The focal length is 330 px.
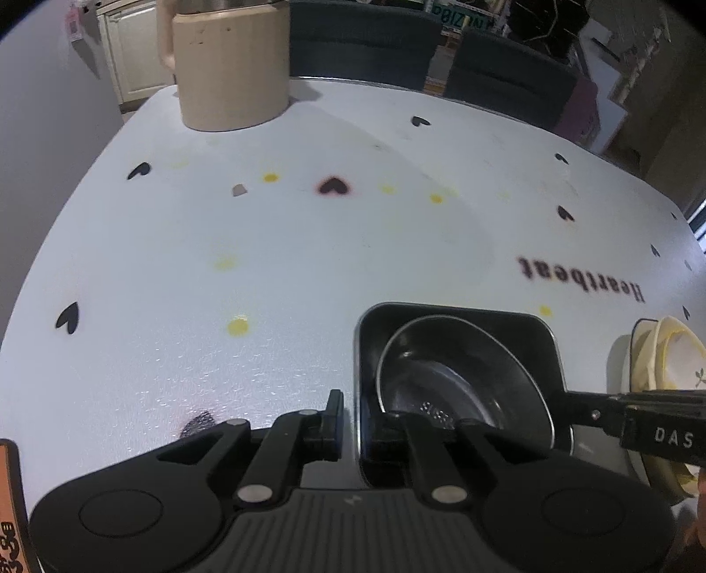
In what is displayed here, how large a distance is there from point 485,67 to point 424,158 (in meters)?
0.572

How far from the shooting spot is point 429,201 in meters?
0.288

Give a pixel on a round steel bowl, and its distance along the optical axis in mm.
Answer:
[459,374], 188 mm

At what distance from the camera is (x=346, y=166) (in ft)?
0.972

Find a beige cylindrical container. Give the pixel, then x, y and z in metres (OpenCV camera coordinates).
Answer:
(229, 70), at (-0.126, -0.257, 0.244)

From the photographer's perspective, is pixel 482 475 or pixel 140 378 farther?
pixel 140 378

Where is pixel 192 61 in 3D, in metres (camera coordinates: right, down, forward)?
(-0.165, -0.269, 0.226)

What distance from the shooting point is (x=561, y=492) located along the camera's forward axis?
0.050 metres

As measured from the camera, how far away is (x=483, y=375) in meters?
0.184

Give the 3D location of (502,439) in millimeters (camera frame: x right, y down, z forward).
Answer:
(38, 29, 75)

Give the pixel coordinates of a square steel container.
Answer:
(463, 315)

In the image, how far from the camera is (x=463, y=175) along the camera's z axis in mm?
318

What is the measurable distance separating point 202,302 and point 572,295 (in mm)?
318

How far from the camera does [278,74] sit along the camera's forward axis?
0.284m

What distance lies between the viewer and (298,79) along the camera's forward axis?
0.388 metres

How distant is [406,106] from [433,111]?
40 millimetres

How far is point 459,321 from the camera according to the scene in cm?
17.4

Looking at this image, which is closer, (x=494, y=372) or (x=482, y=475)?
(x=482, y=475)

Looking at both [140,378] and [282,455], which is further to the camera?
[140,378]

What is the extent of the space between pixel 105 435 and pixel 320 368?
154 millimetres

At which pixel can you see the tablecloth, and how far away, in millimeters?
(264, 264), 233 millimeters
